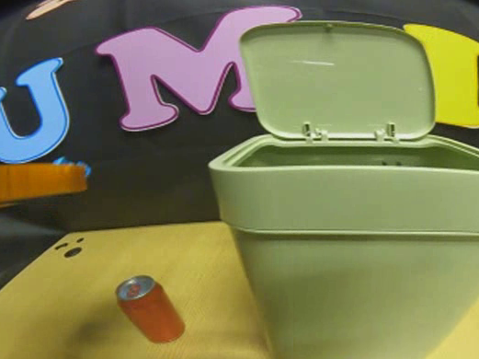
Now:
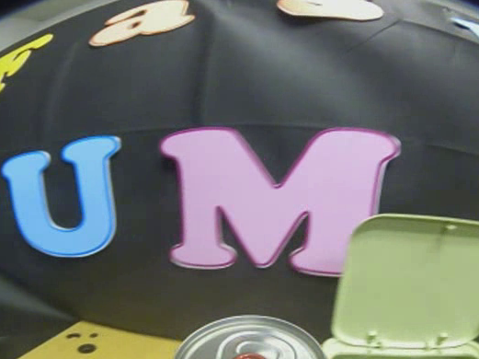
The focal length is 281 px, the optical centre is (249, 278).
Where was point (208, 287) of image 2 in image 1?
[162, 149]
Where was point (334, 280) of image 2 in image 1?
hidden
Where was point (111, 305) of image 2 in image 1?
[84, 201]
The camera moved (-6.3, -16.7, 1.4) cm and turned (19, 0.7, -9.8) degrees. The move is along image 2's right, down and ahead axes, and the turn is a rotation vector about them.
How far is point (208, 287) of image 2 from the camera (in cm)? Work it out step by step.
Same point in image 1: (162, 149)
Lens distortion: too large to triangulate
Estimated depth ≈ 54.2 cm
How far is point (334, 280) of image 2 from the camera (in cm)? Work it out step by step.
Same point in image 1: hidden, so can't triangulate
Estimated depth ≈ 47.5 cm
